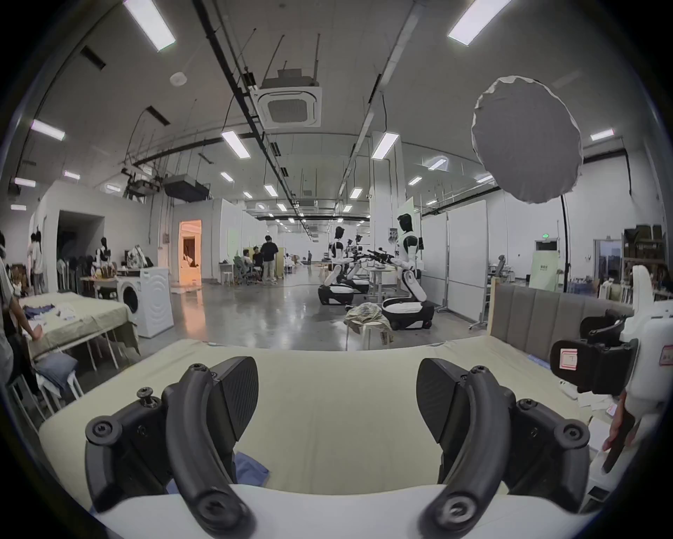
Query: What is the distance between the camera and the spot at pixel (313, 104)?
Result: About 2349 millimetres.
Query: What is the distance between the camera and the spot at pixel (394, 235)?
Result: About 6063 millimetres.
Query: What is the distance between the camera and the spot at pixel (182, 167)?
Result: About 5602 millimetres.
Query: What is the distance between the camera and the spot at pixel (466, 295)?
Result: About 2720 millimetres.
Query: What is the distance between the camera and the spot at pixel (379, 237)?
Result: About 6259 millimetres.
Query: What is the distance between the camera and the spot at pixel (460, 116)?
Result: About 3931 millimetres.
